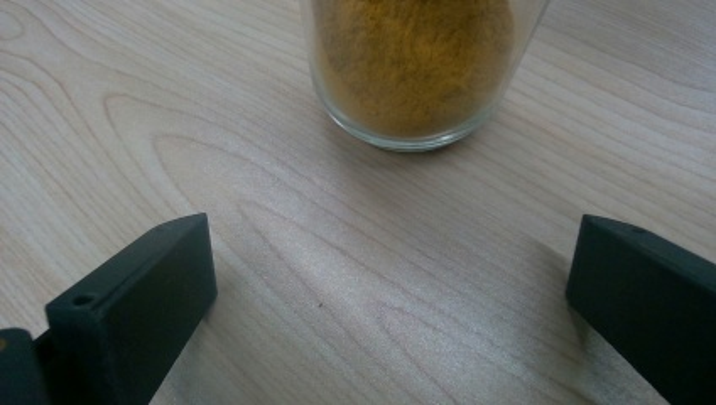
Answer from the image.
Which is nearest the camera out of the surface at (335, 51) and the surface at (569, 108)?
surface at (335, 51)
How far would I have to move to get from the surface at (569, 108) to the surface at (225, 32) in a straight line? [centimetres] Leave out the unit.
11.4
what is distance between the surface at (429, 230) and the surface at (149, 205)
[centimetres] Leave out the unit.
7.3
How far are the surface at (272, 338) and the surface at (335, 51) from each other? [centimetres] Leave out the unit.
6.3
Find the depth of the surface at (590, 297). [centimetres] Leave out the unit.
7.0
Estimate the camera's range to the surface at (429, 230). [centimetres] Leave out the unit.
9.3
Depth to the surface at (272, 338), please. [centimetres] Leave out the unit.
8.1
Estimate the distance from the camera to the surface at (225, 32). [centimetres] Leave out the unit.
12.5
